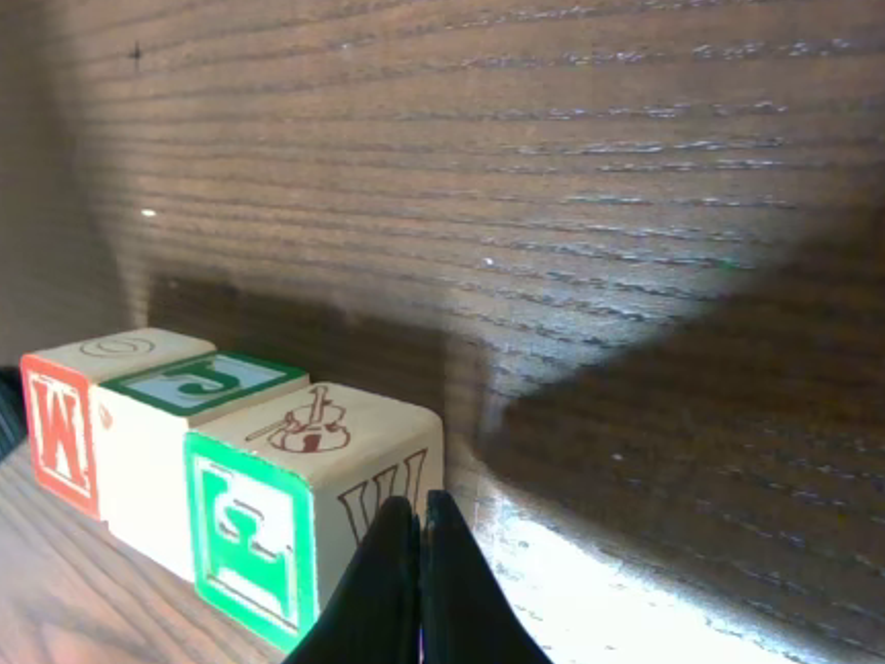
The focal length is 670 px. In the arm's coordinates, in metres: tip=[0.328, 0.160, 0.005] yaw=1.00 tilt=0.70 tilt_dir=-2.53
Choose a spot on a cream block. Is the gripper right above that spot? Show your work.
Cream block: pixel (140, 478)
Going straight down, the gripper lands at: (470, 505)
Error right in the image ≈ -0.047 m
Error up in the image ≈ 0.002 m
Image right, in the arm's axes = (cos(yaw), sin(yaw)) = (cos(1.00), sin(1.00)) = (0.540, 0.841)
Image up, in the arm's axes = (-sin(yaw), cos(yaw)) = (-0.841, 0.540)
Move = error right × image right + error up × image up = -0.047 × (0.540, 0.841) + 0.002 × (-0.841, 0.540) = (-0.027, -0.038) m
Target = tip + move = (0.328, 0.160) + (-0.027, -0.038) = (0.301, 0.122) m
Length of the move = √((-0.027)² + (-0.038)²) = 0.047 m
Lined up (within 0.02 m)? 0.047 ≥ 0.02, so no
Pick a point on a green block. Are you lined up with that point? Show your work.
Green block: pixel (250, 531)
Going straight down, the gripper lands at: (470, 505)
Error right in the image ≈ -0.019 m
Error up in the image ≈ 0.002 m
Image right, in the arm's axes = (cos(yaw), sin(yaw)) = (cos(1.00), sin(1.00)) = (0.540, 0.841)
Image up, in the arm's axes = (-sin(yaw), cos(yaw)) = (-0.841, 0.540)
Move = error right × image right + error up × image up = -0.019 × (0.540, 0.841) + 0.002 × (-0.841, 0.540) = (-0.012, -0.015) m
Target = tip + move = (0.328, 0.160) + (-0.012, -0.015) = (0.316, 0.145) m
Length of the move = √((-0.012)² + (-0.015)²) = 0.019 m
Lined up (within 0.02 m)? 0.019 < 0.02, so yes
